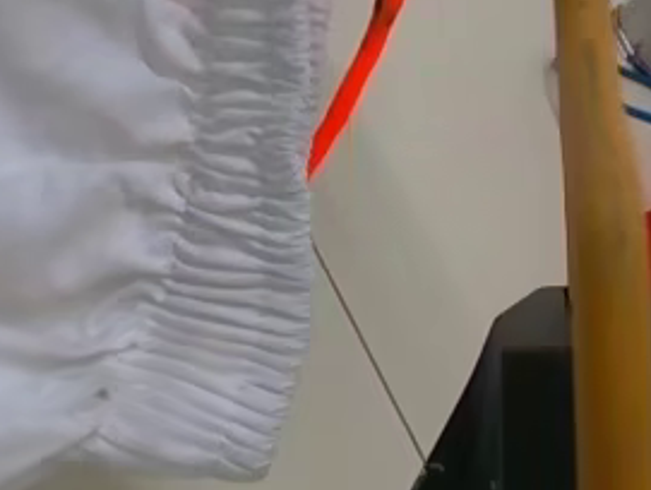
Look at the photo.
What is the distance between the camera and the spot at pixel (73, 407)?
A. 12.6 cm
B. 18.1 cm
A

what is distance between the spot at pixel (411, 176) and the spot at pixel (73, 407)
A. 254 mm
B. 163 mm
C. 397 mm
A

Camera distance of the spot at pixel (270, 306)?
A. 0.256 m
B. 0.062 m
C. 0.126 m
C

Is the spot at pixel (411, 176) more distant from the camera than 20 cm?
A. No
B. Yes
B

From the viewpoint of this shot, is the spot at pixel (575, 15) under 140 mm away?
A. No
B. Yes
B

